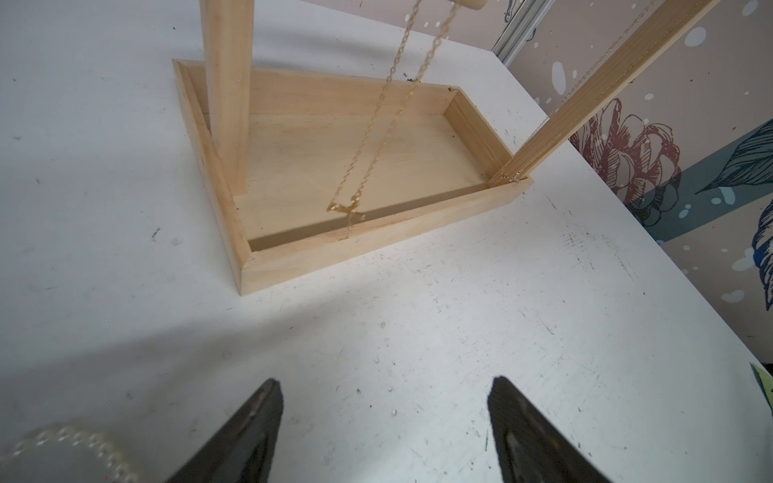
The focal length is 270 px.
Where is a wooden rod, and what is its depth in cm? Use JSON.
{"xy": [567, 121], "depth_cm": 24.7}
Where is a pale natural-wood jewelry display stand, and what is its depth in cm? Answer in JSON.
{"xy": [275, 126], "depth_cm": 23.2}
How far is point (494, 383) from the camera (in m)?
0.093
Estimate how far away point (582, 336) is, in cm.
26.5
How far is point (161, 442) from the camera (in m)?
0.118
